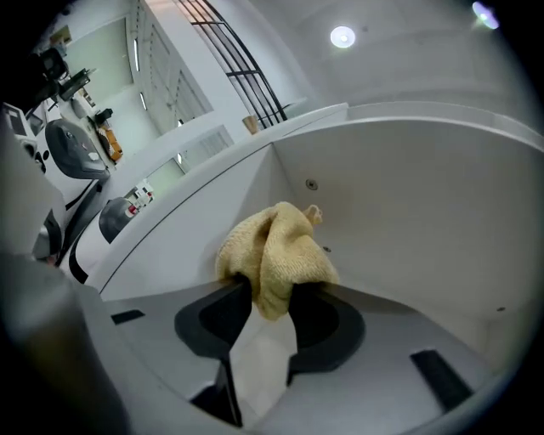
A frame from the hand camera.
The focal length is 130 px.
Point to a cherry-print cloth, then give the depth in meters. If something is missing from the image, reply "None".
None
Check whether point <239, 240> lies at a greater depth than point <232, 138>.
Nope.
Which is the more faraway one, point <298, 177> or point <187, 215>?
point <298, 177>
